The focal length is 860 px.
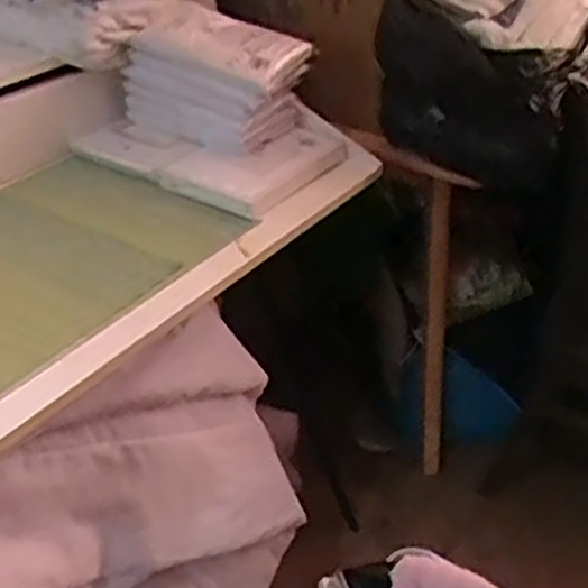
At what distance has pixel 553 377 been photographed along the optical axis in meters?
1.618

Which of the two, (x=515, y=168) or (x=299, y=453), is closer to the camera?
(x=515, y=168)

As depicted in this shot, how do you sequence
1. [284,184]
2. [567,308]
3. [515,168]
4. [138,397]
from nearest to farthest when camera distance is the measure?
[138,397] < [284,184] < [515,168] < [567,308]

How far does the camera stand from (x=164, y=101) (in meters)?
1.246

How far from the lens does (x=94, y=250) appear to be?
105.0 cm

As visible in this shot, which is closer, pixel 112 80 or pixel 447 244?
pixel 112 80

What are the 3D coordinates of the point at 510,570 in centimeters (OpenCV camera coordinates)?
(45.6, 58.4, 178.1)

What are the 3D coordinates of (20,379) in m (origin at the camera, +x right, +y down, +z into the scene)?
(-0.267, 0.084, 0.856)

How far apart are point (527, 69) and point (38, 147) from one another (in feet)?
2.191

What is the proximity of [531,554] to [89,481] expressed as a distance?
103.0cm

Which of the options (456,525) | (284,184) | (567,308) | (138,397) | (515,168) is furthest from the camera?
(456,525)

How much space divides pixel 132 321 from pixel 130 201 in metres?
0.282

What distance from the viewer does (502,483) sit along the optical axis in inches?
67.13

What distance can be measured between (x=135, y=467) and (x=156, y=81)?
54.2 centimetres

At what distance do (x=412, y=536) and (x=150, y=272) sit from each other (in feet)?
3.583

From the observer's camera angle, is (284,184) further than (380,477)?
No

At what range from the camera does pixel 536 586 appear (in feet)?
5.675

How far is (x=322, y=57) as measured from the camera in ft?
4.609

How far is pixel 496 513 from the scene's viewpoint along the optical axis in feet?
5.674

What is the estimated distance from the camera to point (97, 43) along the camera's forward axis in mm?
1184

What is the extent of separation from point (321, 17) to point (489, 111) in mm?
311

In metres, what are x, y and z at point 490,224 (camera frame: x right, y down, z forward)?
(0.331, -0.116, 1.440)

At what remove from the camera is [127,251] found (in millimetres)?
1046
